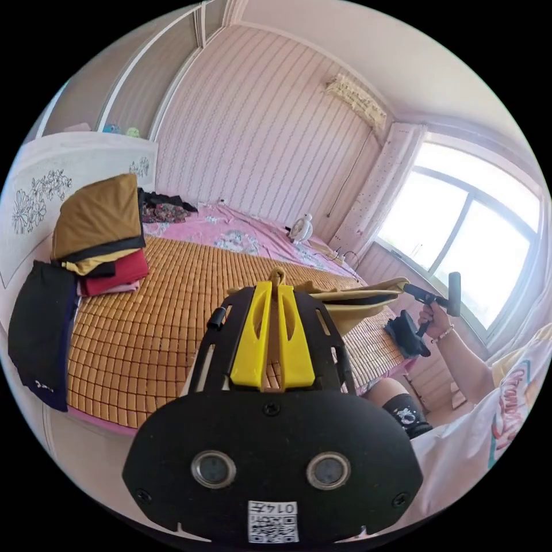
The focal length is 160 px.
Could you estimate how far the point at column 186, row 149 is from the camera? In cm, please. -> 130.1 cm.
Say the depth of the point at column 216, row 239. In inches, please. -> 41.1 in.
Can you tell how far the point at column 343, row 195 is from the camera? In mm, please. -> 2233 mm.
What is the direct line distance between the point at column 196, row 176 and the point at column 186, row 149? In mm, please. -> 381 mm.
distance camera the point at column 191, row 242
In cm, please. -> 86.5 cm.
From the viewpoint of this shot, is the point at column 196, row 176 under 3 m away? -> Yes.
